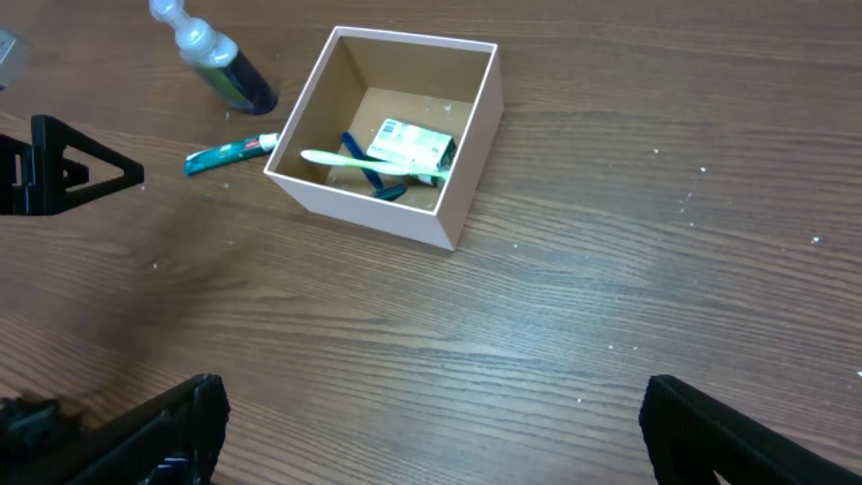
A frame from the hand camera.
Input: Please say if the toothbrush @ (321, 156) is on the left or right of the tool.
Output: left
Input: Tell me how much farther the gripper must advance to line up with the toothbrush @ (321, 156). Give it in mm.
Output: 395 mm
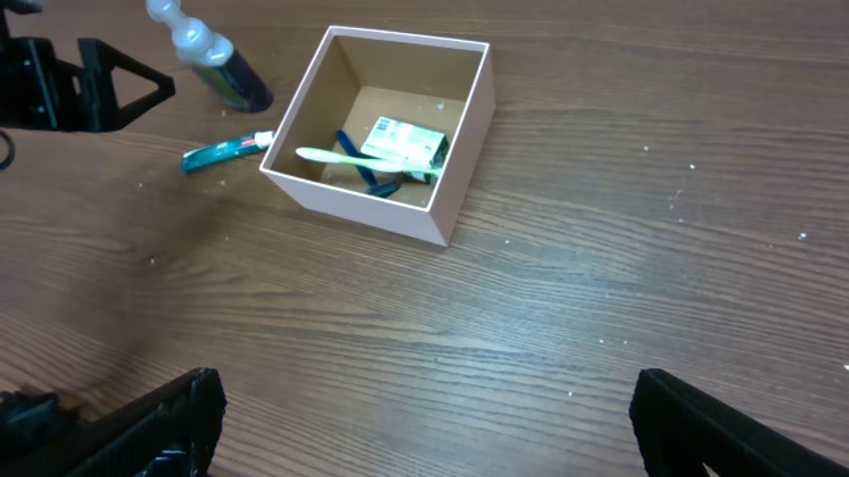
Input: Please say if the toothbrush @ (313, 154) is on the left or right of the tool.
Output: left
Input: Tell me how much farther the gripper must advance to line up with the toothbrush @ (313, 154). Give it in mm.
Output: 394 mm
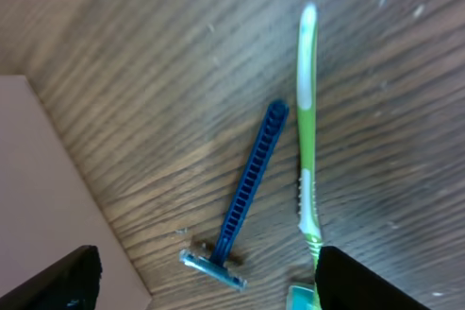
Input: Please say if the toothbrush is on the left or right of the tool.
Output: right
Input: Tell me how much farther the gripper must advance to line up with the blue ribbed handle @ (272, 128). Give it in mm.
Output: 86 mm
